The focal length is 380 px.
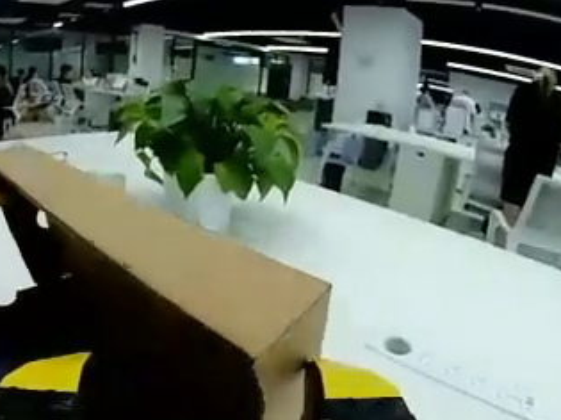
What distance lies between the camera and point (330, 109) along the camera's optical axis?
5739mm

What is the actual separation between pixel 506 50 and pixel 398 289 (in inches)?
249.51

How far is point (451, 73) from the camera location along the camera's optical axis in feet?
19.274

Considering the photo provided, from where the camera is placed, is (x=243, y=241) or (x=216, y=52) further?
(x=216, y=52)

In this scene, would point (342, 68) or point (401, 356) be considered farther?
point (342, 68)

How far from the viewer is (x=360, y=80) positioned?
544.6cm

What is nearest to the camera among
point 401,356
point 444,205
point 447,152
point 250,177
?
point 401,356

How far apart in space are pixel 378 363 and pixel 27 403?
442 mm

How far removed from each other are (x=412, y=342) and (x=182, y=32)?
20.634ft

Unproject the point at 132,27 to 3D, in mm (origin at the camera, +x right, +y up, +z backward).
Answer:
(-2409, 3135, -5523)

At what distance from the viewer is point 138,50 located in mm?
5390

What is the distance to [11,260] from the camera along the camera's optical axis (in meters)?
0.494

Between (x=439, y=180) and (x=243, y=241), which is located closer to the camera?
(x=243, y=241)

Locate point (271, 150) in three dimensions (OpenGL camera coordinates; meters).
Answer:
(-0.014, 0.102, -0.647)

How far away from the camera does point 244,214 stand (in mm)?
873

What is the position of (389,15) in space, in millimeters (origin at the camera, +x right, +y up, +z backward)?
(1812, 2904, -5103)

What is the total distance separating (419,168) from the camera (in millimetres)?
2994

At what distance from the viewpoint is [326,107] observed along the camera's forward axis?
225.65 inches

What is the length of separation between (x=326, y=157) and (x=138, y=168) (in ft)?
12.653

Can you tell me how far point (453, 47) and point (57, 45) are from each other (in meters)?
6.790

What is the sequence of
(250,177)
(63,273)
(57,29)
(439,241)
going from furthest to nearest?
1. (57,29)
2. (439,241)
3. (250,177)
4. (63,273)

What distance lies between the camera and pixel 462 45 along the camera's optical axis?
5.421 metres

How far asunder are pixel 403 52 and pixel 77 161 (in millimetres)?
5316
